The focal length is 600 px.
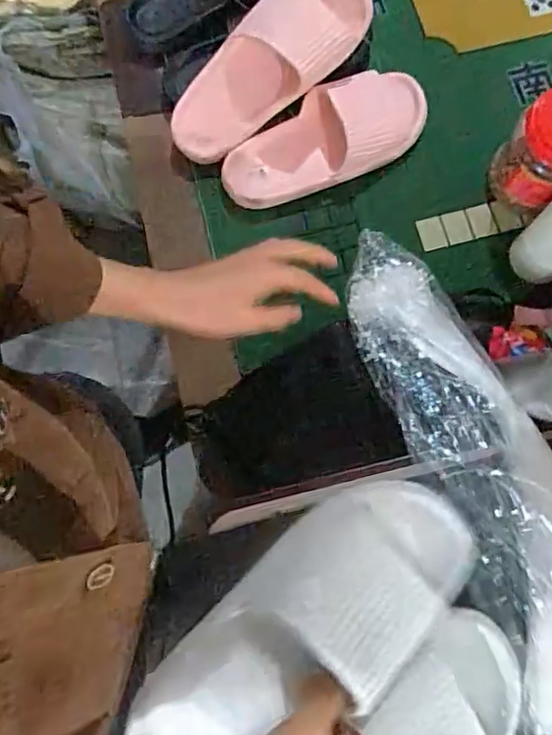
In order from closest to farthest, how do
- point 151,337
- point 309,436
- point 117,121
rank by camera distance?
point 309,436 < point 117,121 < point 151,337

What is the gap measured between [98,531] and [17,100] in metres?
0.798

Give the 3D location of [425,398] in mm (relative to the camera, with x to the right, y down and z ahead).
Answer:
(139, 25, 554)

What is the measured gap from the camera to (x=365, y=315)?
576 millimetres

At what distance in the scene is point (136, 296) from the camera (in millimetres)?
447

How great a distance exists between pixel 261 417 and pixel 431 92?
18.78 inches

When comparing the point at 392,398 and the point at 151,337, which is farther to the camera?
the point at 151,337

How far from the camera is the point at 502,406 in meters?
0.531

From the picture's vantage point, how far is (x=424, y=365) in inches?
21.75

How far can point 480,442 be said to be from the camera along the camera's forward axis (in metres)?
0.534

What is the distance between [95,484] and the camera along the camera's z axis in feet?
1.194

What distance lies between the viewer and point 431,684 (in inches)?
18.36

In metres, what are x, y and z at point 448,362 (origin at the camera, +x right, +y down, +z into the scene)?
(0.158, -0.008, 0.544)

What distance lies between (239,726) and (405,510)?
19.5cm

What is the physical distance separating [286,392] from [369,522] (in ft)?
0.686

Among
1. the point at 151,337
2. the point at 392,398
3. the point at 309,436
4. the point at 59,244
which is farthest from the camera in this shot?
the point at 151,337

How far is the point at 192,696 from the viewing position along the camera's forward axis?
0.480 metres

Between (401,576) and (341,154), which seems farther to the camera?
(341,154)

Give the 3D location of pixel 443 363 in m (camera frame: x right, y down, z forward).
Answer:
(0.154, -0.007, 0.546)

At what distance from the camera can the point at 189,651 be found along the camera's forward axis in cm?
48.7

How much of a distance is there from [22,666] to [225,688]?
0.639ft

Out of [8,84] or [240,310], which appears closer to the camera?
[240,310]

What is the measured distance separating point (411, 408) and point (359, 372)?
0.081 meters
